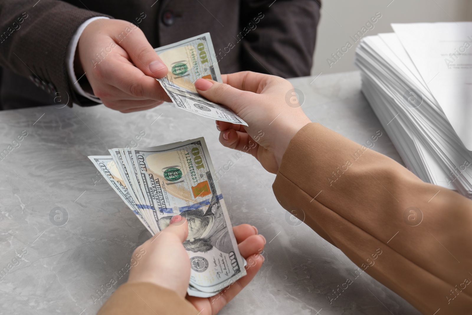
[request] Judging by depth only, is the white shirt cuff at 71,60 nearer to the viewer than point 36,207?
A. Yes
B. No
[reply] B
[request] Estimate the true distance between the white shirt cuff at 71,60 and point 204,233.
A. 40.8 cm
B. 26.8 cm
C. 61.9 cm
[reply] B
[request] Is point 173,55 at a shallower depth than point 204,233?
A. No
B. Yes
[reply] A
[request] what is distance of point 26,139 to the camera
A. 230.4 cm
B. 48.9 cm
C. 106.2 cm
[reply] B
